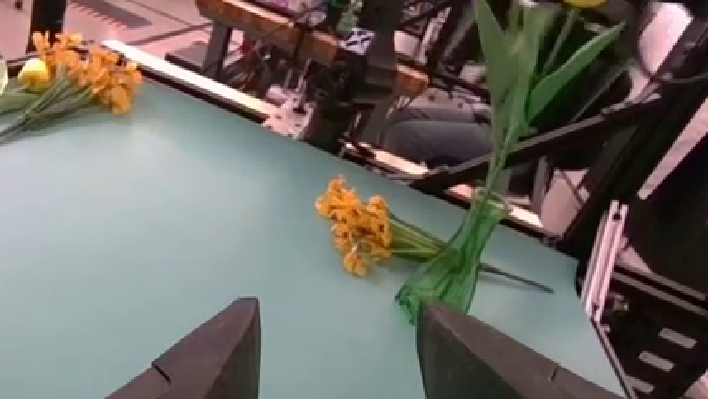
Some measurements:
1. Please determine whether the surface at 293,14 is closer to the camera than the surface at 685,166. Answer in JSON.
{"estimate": true}
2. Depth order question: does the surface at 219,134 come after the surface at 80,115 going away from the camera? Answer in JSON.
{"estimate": true}
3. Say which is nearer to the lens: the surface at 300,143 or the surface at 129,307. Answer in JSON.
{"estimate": "surface at 129,307"}
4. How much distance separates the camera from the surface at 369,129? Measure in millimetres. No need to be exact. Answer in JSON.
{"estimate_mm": 839}
